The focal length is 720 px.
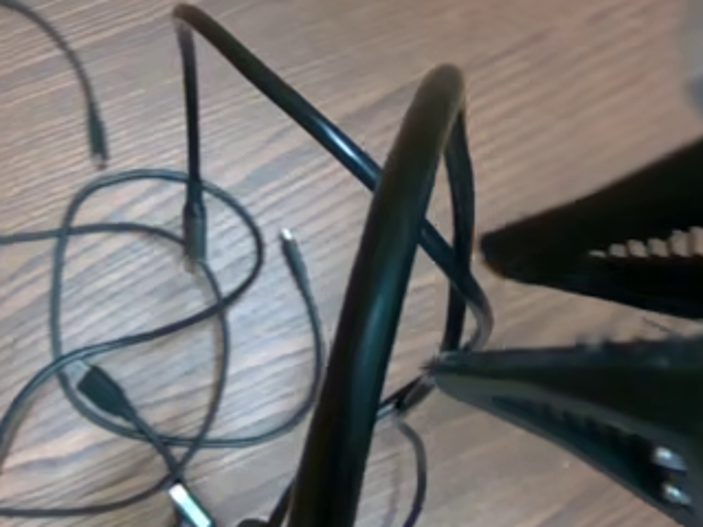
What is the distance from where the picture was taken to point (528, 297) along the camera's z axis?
466 millimetres

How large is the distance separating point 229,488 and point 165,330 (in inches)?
3.90

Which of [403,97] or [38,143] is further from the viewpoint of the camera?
[403,97]

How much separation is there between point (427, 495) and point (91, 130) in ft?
0.981

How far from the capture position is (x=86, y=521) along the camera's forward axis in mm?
381

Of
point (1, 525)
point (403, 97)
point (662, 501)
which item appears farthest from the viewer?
point (403, 97)

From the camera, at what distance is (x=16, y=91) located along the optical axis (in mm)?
421

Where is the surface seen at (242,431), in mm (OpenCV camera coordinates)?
(-64, 98, 410)

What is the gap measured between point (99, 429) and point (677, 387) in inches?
13.19

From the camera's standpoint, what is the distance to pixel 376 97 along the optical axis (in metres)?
0.470

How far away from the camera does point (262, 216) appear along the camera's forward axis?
438mm

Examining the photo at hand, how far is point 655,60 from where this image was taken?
1.712 ft

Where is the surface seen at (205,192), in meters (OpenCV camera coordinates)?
(-0.090, -0.043, 0.434)

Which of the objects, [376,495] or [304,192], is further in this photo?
[304,192]

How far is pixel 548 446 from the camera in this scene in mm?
449

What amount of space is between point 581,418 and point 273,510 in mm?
272

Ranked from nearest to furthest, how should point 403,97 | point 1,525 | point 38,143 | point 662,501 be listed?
1. point 662,501
2. point 1,525
3. point 38,143
4. point 403,97

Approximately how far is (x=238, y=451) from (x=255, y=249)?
12.1cm

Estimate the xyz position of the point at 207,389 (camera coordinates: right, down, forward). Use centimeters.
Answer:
(-8.5, 7.4, 41.1)

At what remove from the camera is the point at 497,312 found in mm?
459

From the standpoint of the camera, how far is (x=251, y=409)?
1.357 feet

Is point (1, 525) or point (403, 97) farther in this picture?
point (403, 97)

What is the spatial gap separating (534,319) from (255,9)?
26.7 centimetres
